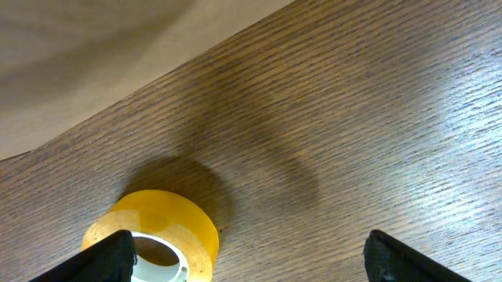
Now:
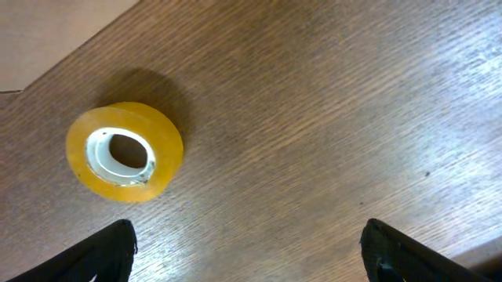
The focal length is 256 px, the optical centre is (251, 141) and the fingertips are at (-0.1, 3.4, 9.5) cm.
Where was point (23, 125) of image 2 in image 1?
[31, 199]
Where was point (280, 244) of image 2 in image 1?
out of view
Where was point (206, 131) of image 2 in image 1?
[250, 234]
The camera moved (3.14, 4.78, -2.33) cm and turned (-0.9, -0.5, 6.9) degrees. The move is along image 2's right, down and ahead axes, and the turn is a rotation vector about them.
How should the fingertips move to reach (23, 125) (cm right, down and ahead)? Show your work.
In image 1: (31, 199)
Lens distortion: small
With the camera's turn undone = (31, 199) rotated by (0.9, 0.5, -6.9) degrees = (44, 220)
Shift in y = 220 - 125 = 95 px
Pixels from centre = 220 - 141 = 79 px
Depth = (focal length * move down - pixels from centre * move ahead) / shift = (256 * 4.78 - 79 * (-2.33)) / 95 = (1223.68 - (-184.07)) / 95 = 1407.75 / 95 = 14.8 cm
Right of the camera ≈ -13.4 cm
Down from the camera ≈ -0.9 cm
Offset = (right, down, depth) - fingertips = (-13.4, -0.9, 14.8) - (-0.1, 3.4, 9.5) = (-13.3, -4.3, 5.3) cm
Between the fingers? no
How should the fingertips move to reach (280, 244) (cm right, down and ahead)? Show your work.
In image 1: out of view, so can't triangulate
Depth by eye ≈ 16.7 cm
Right of the camera = (x - centre x) * depth / focal length = (280 - 251) * 16.7 / 256 = 1.9 cm
Down from the camera = (y - centre y) * depth / focal length = (244 - 141) * 16.7 / 256 = 6.7 cm
Offset = (right, down, depth) - fingertips = (1.9, 6.7, 16.7) - (-0.1, 3.4, 9.5) = (2.0, 3.3, 7.2) cm
Between the fingers? no
